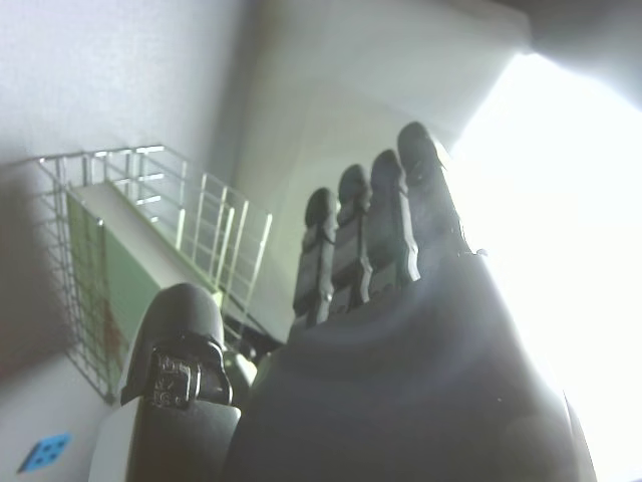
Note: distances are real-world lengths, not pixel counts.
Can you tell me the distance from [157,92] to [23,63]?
11.7 cm

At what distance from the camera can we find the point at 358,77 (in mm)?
413

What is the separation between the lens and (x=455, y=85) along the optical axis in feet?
1.27

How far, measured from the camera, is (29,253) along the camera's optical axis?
286mm

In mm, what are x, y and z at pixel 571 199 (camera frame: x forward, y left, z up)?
(397, -284, 62)

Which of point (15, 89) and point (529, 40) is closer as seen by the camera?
point (15, 89)

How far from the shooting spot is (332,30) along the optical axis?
398mm

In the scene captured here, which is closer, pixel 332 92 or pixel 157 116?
pixel 157 116

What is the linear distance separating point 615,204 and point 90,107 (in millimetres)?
558

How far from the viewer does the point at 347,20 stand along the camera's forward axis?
389 millimetres

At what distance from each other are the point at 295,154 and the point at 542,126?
0.32m

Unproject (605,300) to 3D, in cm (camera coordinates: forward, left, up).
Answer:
(43.5, -35.9, -6.9)

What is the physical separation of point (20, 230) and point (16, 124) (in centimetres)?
9.1

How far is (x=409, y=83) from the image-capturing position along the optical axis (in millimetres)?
400

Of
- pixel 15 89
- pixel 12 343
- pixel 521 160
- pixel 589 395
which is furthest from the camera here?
pixel 589 395

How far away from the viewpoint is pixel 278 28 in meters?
0.41

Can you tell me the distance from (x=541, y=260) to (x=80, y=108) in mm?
533

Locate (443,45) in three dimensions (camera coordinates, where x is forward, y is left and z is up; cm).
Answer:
(37.6, -12.1, 23.7)

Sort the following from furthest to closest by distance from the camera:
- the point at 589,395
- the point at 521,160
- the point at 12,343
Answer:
the point at 589,395
the point at 521,160
the point at 12,343

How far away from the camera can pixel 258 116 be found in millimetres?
464

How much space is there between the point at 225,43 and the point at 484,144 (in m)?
0.33

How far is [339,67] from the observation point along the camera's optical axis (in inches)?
16.29

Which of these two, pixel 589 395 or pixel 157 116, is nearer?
pixel 157 116
